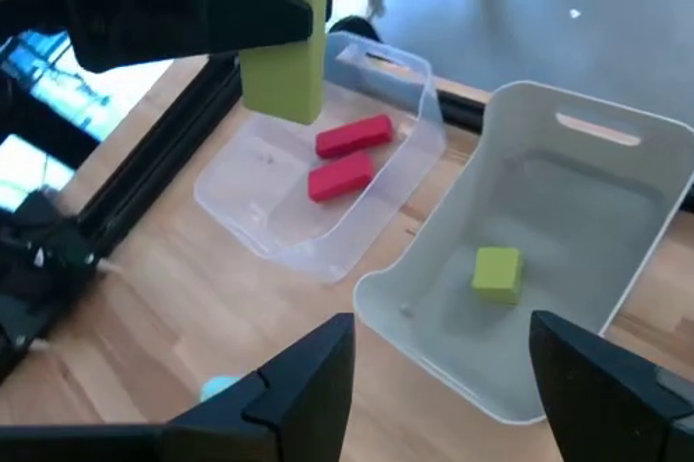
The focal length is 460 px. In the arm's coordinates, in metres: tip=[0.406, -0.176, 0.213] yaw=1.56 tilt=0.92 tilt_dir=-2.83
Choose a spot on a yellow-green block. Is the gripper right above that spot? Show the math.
Yellow-green block: pixel (497, 267)
Where the gripper would land: (554, 435)
Offset right in the image ≈ -0.019 m
Offset up in the image ≈ 0.108 m
Image right, in the arm's axes = (cos(yaw), sin(yaw)) = (cos(1.56), sin(1.56)) = (0.011, 1.000)
Image up, in the arm's axes = (-sin(yaw), cos(yaw)) = (-1.000, 0.011)
Move = offset right × image right + offset up × image up = -0.019 × (0.011, 1.000) + 0.108 × (-1.000, 0.011) = (-0.108, -0.018) m
New position = tip + move = (0.406, -0.176) + (-0.108, -0.018) = (0.298, -0.194) m
Distance to move = √((-0.108)² + (-0.018)²) = 0.109 m
Lined up (within 0.02 m)? 0.109 ≥ 0.02, so no
